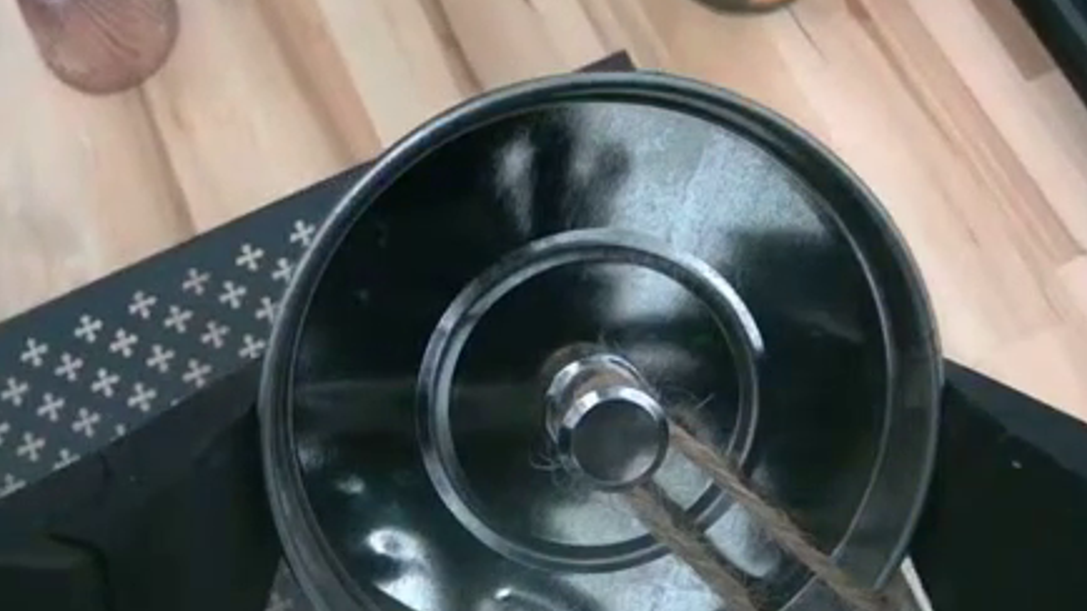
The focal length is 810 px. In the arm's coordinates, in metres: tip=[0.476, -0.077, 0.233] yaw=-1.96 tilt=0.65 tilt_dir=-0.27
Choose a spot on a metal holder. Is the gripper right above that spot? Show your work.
Metal holder: at (599, 411)
Going straight down, the gripper lands at: (582, 380)
Offset right in the image ≈ 0.001 m
Offset up in the image ≈ -0.006 m
Image right, in the arm's axes = (cos(yaw), sin(yaw)) = (cos(-1.96), sin(-1.96)) = (-0.379, -0.925)
Image up, in the arm's axes = (-sin(yaw), cos(yaw)) = (0.925, -0.379)
Move = offset right * image right + offset up * image up = 0.001 * (-0.379, -0.925) + (-0.006) * (0.925, -0.379) = (-0.006, 0.001) m
Target = tip + move = (0.476, -0.077) + (-0.006, 0.001) = (0.470, -0.076) m
Distance to move = sqrt((-0.006)^2 + 0.001^2) = 0.006 m
Lined up (within 0.02 m)? 0.006 < 0.02, so yes
